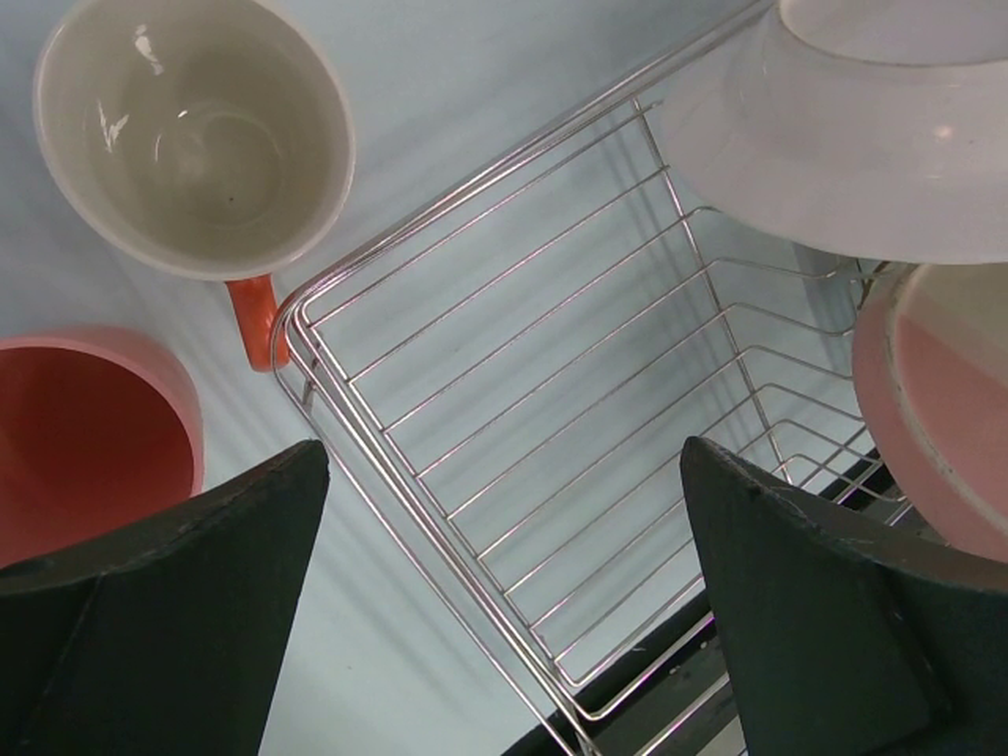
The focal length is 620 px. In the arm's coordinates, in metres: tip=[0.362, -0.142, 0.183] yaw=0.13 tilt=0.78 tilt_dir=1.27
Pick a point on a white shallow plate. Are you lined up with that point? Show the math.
White shallow plate: at (844, 126)
Where the gripper would land, going straight down: (374, 359)
Error right in the image: about 0.150 m
Error up in the image: about 0.093 m
Image right, in the arm's axes = (cos(yaw), sin(yaw)) = (cos(0.13), sin(0.13)) = (0.992, 0.130)
Image up, in the arm's axes = (-sin(yaw), cos(yaw)) = (-0.130, 0.992)
Move = error right * image right + error up * image up = 0.150 * (0.992, 0.130) + 0.093 * (-0.130, 0.992) = (0.137, 0.112) m
Target = tip + move = (0.362, -0.142) + (0.137, 0.112) = (0.499, -0.030) m
Distance to move = sqrt(0.137^2 + 0.112^2) = 0.177 m
Lined up (within 0.02 m)? 0.177 >= 0.02, so no
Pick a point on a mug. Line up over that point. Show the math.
Mug: at (194, 129)
Where the gripper would land, going straight down: (374, 359)
Error right in the image: about -0.070 m
Error up in the image: about 0.103 m
Image right, in the arm's axes = (cos(yaw), sin(yaw)) = (cos(0.13), sin(0.13)) = (0.992, 0.130)
Image up, in the arm's axes = (-sin(yaw), cos(yaw)) = (-0.130, 0.992)
Move = error right * image right + error up * image up = -0.070 * (0.992, 0.130) + 0.103 * (-0.130, 0.992) = (-0.083, 0.093) m
Target = tip + move = (0.362, -0.142) + (-0.083, 0.093) = (0.279, -0.049) m
Distance to move = sqrt((-0.083)^2 + 0.093^2) = 0.125 m
Already lined up (within 0.02 m)? 0.125 >= 0.02, so no
